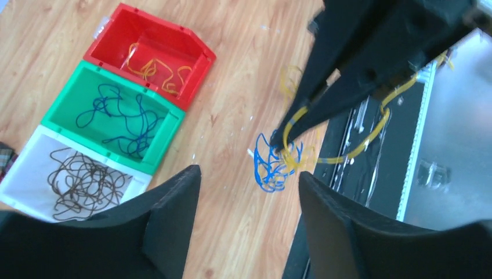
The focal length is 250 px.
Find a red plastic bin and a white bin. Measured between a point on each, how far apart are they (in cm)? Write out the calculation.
Red plastic bin: at (145, 49), depth: about 49.1 cm
White bin: at (28, 194), depth: about 38.3 cm
Difference across the image: about 29.7 cm
Depth difference = 49.1 - 38.3 = 10.8 cm
Straight-line distance = sqrt(difference across the image^2 + depth difference^2) = sqrt(29.7^2 + 10.8^2) = 31.6 cm
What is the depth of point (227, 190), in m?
0.439
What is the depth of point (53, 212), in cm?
37.4
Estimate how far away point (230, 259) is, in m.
0.416
